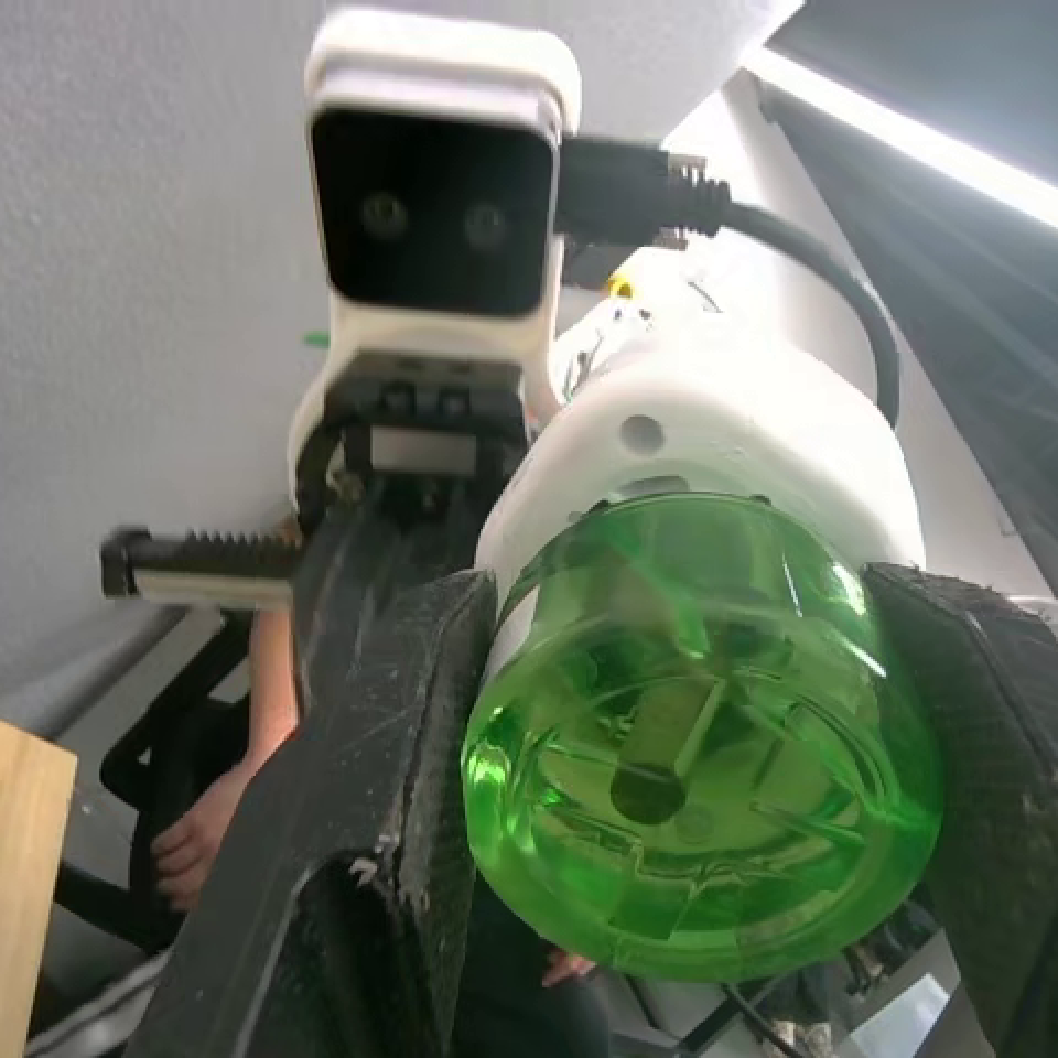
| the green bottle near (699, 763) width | 4.1 cm |
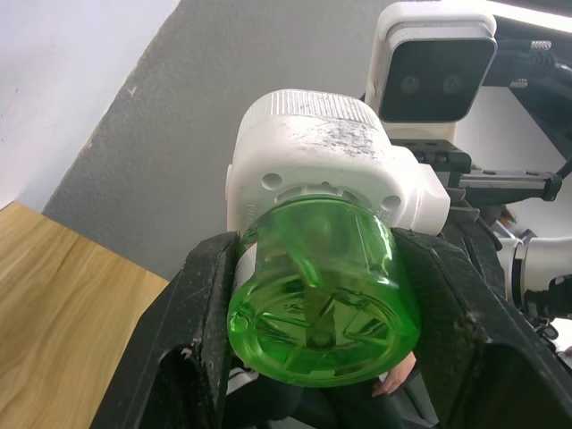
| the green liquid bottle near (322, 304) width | 4.0 cm |
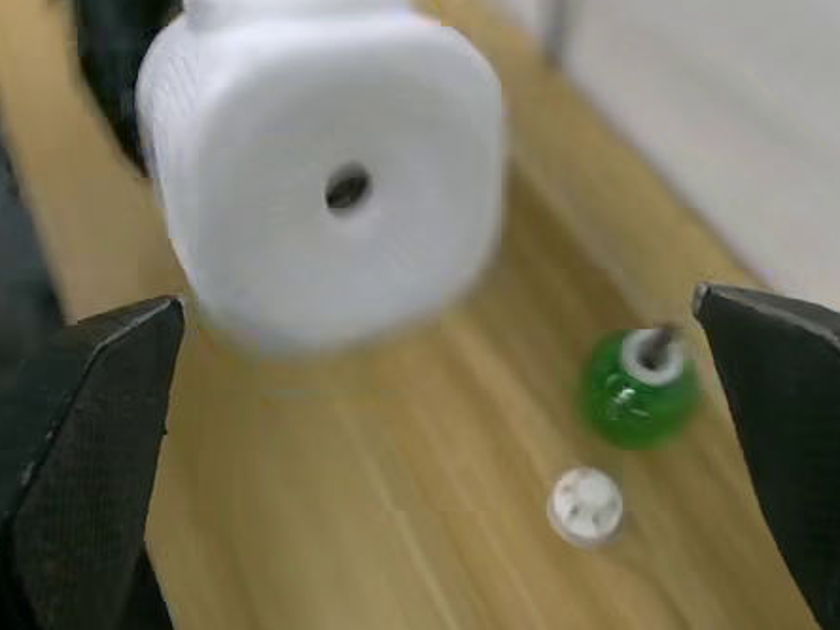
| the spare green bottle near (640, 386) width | 4.7 cm |
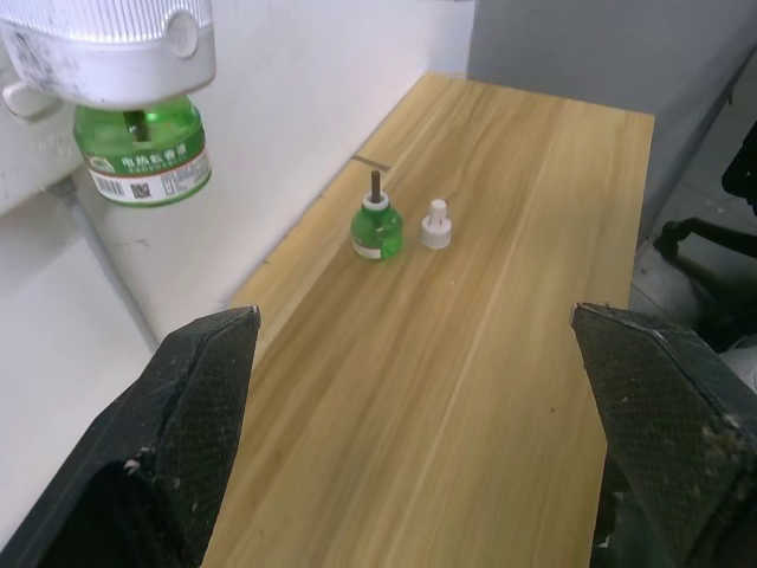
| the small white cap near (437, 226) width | 2.5 cm |
